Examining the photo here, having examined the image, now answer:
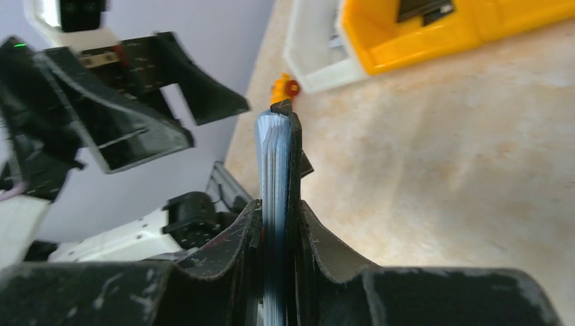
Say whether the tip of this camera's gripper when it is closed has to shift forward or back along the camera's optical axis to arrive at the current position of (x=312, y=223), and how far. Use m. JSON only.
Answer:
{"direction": "back", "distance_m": 0.042}

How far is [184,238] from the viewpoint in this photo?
0.453m

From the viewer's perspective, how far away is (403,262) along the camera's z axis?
28.4 cm

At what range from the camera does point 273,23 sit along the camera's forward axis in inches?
26.15

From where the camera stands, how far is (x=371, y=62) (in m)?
0.318

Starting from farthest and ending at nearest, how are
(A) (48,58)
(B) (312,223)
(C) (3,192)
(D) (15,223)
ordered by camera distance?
(D) (15,223) > (C) (3,192) > (A) (48,58) > (B) (312,223)

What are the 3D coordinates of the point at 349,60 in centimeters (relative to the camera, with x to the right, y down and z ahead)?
(7.2, -12.1, 34.1)

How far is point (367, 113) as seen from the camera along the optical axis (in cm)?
36.4

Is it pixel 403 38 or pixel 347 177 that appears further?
pixel 347 177

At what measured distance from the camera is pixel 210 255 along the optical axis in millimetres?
80

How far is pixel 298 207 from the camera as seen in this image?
108 millimetres

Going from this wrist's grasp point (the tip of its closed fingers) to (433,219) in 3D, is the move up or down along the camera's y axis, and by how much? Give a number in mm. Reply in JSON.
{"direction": "down", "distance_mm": 29}

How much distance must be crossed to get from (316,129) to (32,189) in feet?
1.187

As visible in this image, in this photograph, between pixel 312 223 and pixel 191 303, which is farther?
pixel 312 223

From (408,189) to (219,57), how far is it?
0.589m

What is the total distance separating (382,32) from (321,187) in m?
0.207

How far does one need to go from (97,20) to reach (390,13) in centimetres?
30.6

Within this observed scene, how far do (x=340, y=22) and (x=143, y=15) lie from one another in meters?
0.510

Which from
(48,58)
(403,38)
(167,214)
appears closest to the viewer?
(48,58)

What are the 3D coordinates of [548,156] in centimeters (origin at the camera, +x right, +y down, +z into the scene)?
(18.7, -0.6, 20.7)

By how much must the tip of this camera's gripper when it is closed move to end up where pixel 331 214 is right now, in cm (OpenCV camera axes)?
(6.2, 4.4, 23.4)

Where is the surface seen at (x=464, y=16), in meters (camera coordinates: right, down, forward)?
(0.140, -0.117, 0.229)

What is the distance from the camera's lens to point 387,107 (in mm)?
340

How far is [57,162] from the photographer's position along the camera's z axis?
12.25 inches

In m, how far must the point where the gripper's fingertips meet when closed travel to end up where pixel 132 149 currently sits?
0.155

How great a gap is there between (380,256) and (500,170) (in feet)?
0.458

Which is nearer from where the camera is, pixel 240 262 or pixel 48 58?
pixel 240 262
